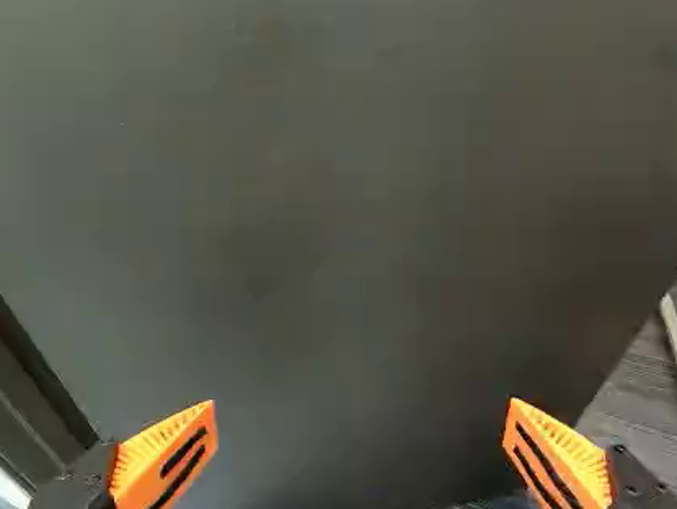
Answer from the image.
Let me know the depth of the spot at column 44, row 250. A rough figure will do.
16 in
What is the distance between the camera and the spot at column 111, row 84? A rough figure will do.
13 in
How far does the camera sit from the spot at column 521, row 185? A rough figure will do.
17 in
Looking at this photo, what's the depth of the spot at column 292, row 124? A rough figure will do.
15 in
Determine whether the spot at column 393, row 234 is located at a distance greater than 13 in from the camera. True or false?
true
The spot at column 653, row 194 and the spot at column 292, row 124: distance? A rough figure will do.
17 in
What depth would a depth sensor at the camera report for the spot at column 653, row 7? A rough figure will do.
14 in
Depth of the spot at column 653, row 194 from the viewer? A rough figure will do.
19 in
